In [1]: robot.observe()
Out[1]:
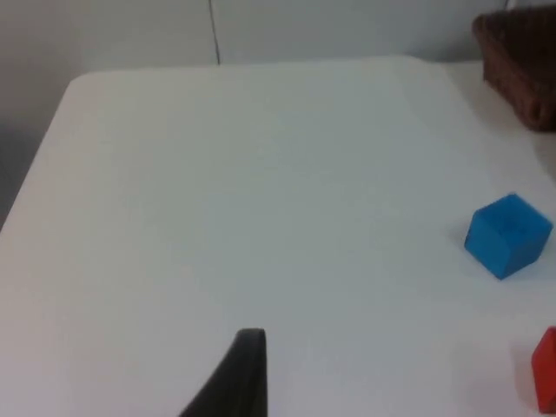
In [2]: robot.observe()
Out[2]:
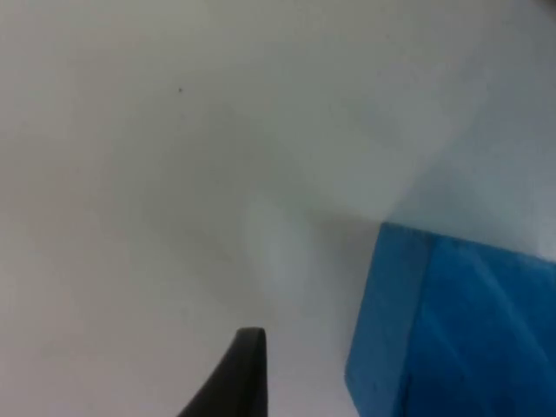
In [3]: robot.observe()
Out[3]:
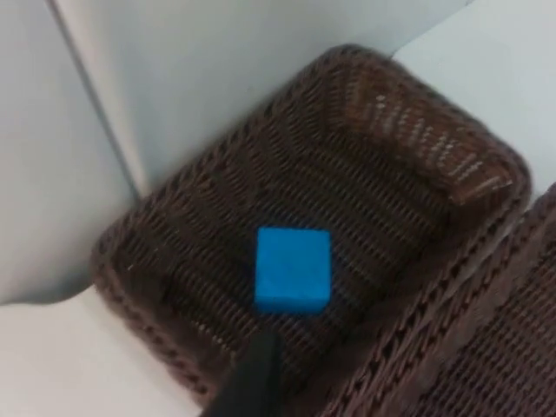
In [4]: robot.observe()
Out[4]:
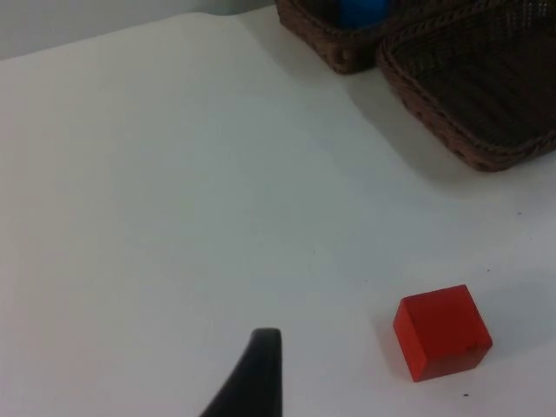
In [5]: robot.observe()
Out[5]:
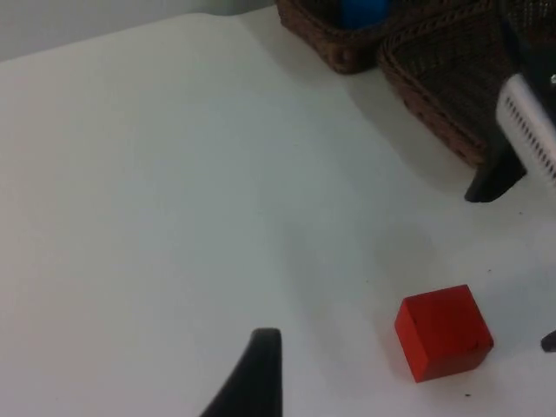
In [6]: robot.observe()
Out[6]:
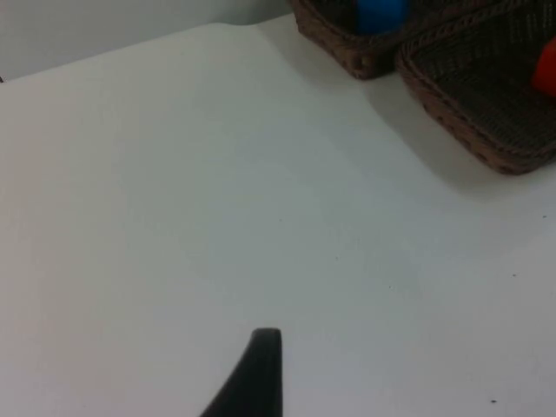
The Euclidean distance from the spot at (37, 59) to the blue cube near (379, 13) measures 16.0 in.
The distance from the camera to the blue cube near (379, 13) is 23.5 in.
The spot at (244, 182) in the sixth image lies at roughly 21.1 in from the camera.
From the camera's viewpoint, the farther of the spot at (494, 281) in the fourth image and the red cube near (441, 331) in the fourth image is the spot at (494, 281) in the fourth image.
